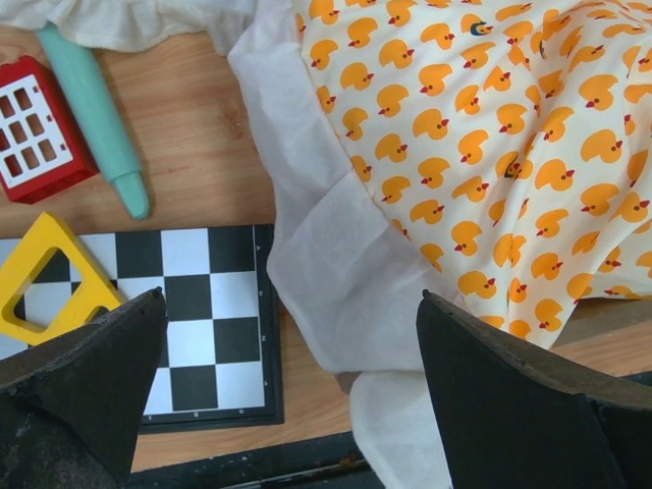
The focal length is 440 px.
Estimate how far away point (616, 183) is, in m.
0.194
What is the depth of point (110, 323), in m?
0.107
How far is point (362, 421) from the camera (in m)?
0.218
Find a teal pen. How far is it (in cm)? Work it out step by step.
Location: (75, 68)
Edges: (56, 27), (145, 216)
Apparent span = √((145 − 56)² + (216 − 27)²) = 209 px
Physical span ≈ 15.7 cm
Distance = focal length × physical span ÷ apparent span = 440 × 15.7 ÷ 209 = 33.1 cm
